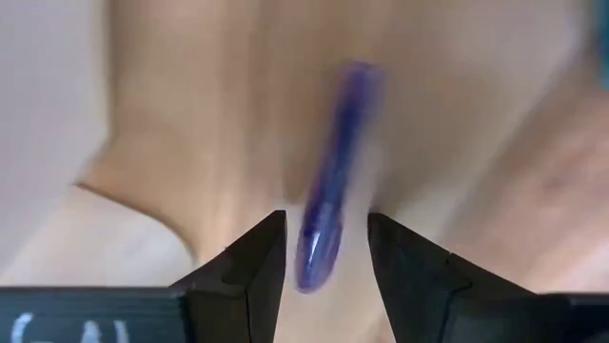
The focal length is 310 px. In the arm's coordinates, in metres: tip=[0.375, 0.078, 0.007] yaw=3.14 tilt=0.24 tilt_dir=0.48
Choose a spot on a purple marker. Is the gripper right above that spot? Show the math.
Purple marker: pixel (328, 181)
Going straight down, the gripper lands at: (335, 226)
Offset right in the image ≈ -0.003 m
Offset up in the image ≈ 0.018 m
Image right, in the arm's axes = (cos(yaw), sin(yaw)) = (cos(3.14), sin(3.14)) = (-1.000, 0.002)
Image up, in the arm's axes = (-sin(yaw), cos(yaw)) = (-0.002, -1.000)
Move = offset right × image right + offset up × image up = -0.003 × (-1.000, 0.002) + 0.018 × (-0.002, -1.000) = (0.003, -0.018) m
Target = tip + move = (0.375, 0.078) + (0.003, -0.018) = (0.378, 0.060) m
Distance to move = √(0.003² + (-0.018)²) = 0.018 m
Lined up (within 0.02 m)? 0.018 < 0.02, so yes
